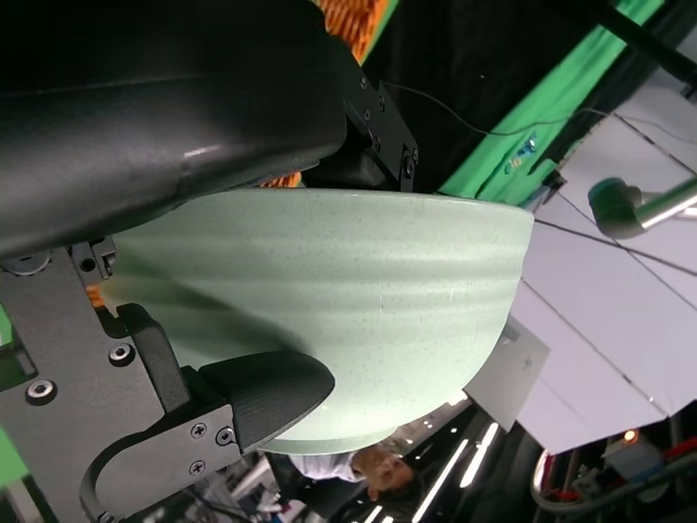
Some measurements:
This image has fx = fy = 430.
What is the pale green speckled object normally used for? It is normally used for holding or serving food.
Which sits in front relative to the camera, the bowl near (327,294) or the surface at (467,134)? The bowl near (327,294) is closest.
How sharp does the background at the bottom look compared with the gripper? Softer and blurrier
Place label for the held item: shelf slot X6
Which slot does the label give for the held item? Shelf slot X6
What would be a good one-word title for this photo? Grasp
